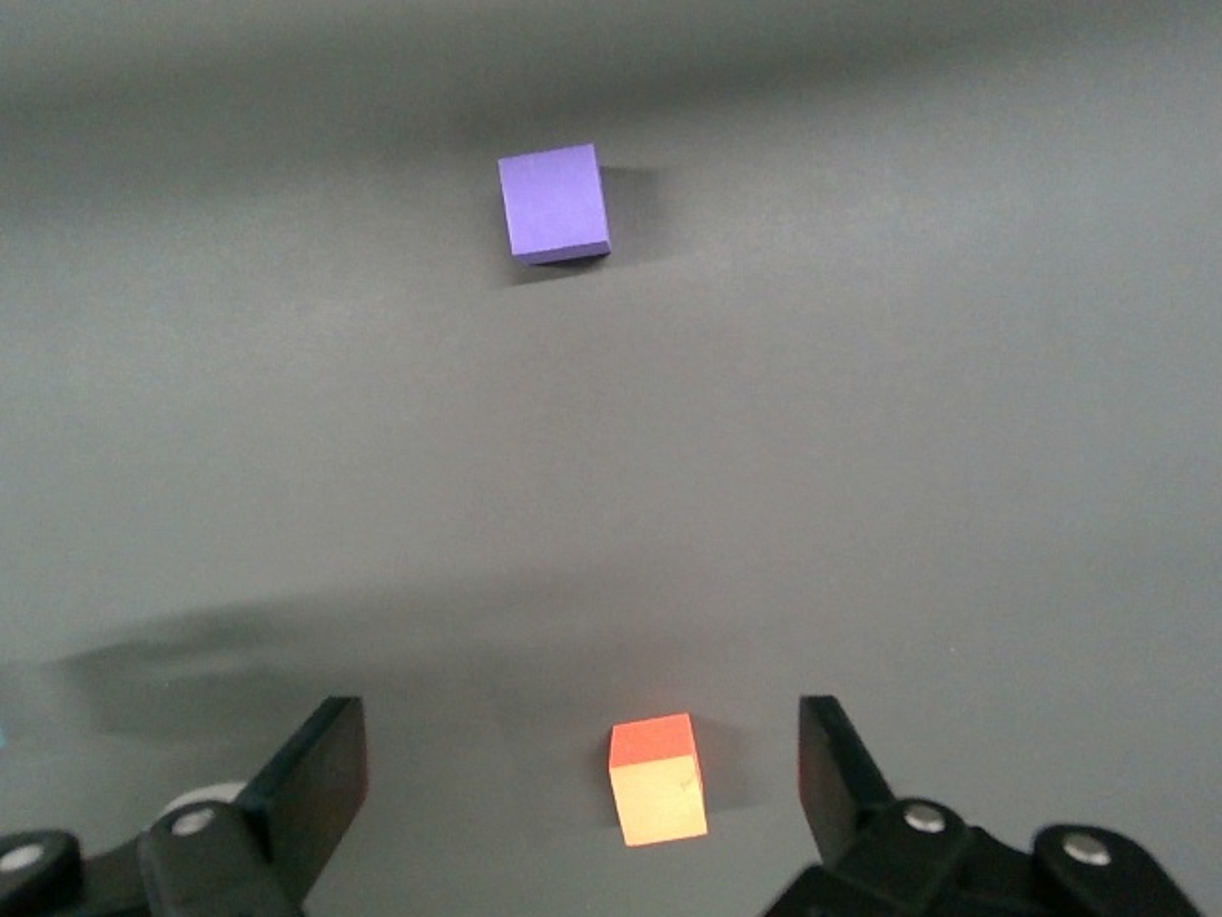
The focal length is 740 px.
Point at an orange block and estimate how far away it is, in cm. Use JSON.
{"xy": [653, 774], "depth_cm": 51.7}
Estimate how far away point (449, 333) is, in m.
0.535
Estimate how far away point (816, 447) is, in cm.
53.6
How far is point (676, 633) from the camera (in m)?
0.563
